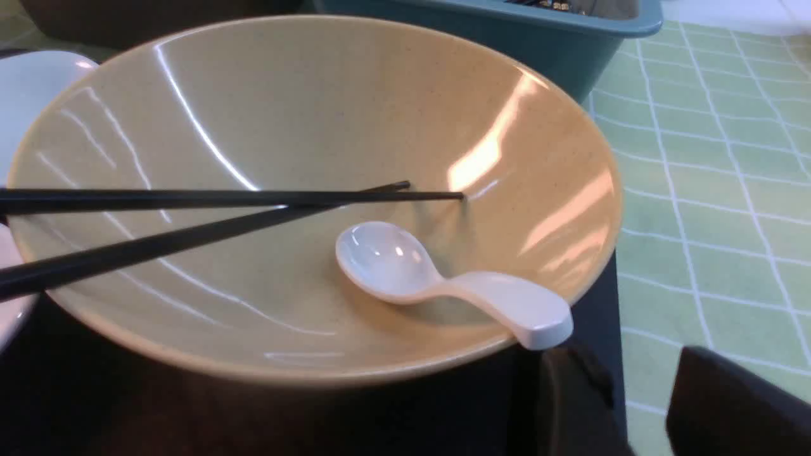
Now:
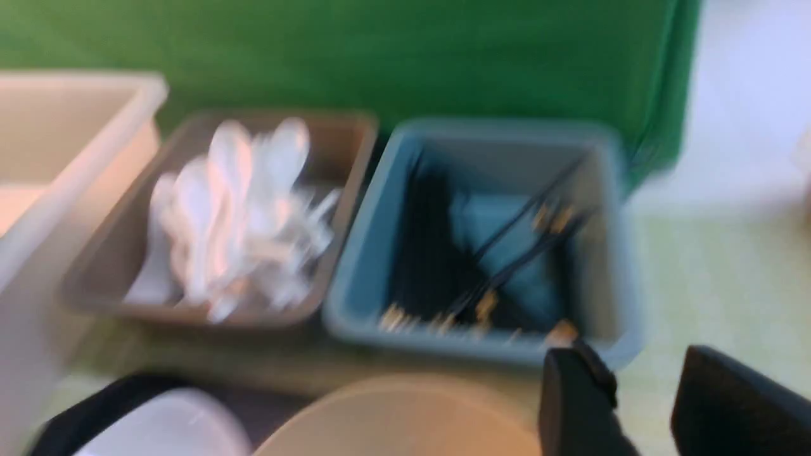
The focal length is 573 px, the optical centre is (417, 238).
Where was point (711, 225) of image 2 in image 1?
[713, 33]
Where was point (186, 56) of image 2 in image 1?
out of view
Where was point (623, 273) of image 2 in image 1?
out of view
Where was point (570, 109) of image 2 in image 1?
out of view
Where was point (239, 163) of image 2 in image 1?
out of view
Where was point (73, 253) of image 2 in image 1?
out of view
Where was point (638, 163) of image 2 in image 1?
out of view
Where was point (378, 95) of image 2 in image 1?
out of view
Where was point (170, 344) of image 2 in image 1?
[73, 38]
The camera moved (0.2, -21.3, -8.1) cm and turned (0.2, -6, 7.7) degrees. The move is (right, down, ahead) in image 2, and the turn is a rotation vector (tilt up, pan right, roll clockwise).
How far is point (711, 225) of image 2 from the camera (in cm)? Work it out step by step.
Match in image 1: (713, 33)
Lens distortion: small
With the camera's turn undone = (713, 33) rotated by (-0.2, 6, -7.7) degrees = (760, -21)
Disparity in y = -21 - 225 = -246 px
Pixels from centre = -21 - 238 = -259 px
Depth = (focal length × move down - pixels from centre × move ahead) / disparity = (573 × (-21.3) - (-259) × (-8.1)) / (-246) = (-12204.9 - 2097.9) / (-246) = -14302.8 / (-246) = 58.1 cm
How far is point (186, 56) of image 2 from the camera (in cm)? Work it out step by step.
Match in image 1: out of view, so can't triangulate
Estimated depth ≈ 61.2 cm
